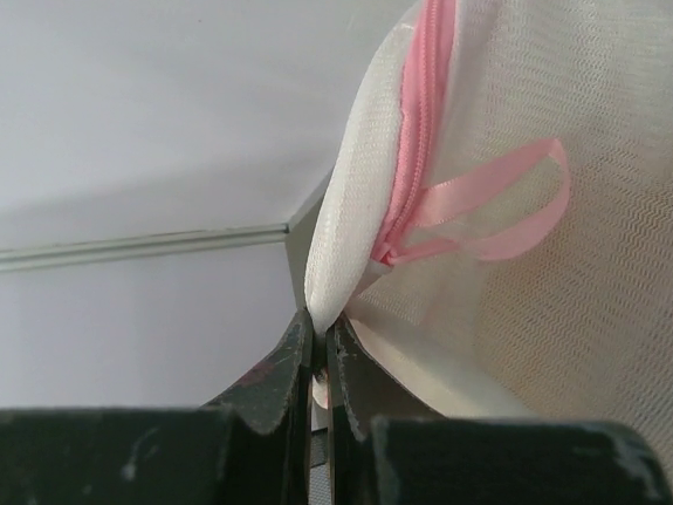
which one closer to camera, point x=260, y=409 or point x=108, y=479?
Point x=108, y=479.
Which is nearer to the camera, would you say: point x=234, y=27 or point x=229, y=243?
Point x=234, y=27.
Point x=108, y=479 to point x=91, y=137, how far (cm)?
50.8 cm.
